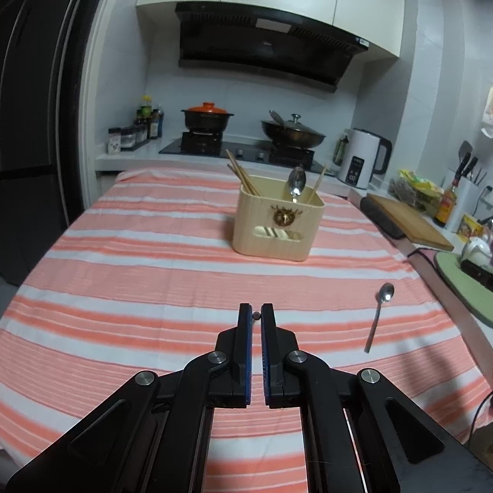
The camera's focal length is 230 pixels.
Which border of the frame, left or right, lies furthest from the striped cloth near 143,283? right
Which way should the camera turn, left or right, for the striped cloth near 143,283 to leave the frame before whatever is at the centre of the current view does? right
